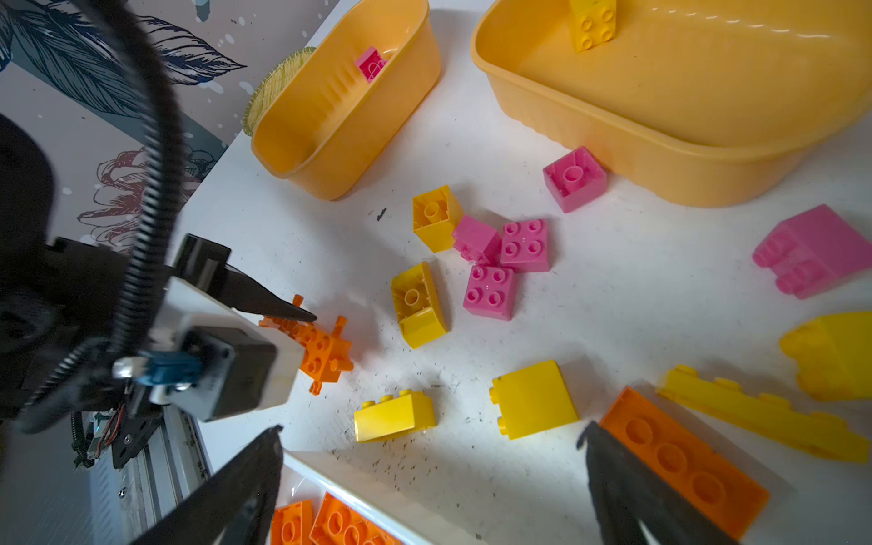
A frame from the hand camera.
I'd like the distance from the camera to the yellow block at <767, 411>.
13 cm.
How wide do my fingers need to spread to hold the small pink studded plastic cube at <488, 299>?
3 cm.
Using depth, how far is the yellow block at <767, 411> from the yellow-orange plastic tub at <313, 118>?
50 cm.
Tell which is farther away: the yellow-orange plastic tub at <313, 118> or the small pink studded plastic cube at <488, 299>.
The yellow-orange plastic tub.
